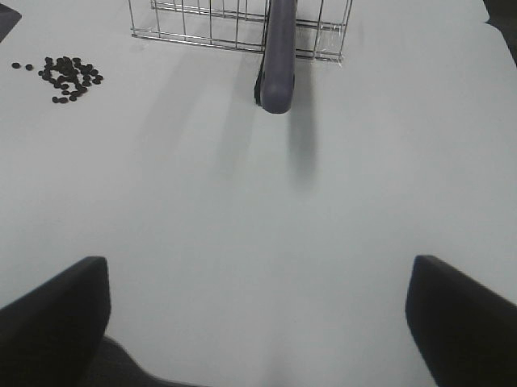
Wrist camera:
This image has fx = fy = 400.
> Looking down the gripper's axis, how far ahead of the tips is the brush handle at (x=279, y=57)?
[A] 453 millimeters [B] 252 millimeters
[B] 252 millimeters
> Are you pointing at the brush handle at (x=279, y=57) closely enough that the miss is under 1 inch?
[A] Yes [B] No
[B] No
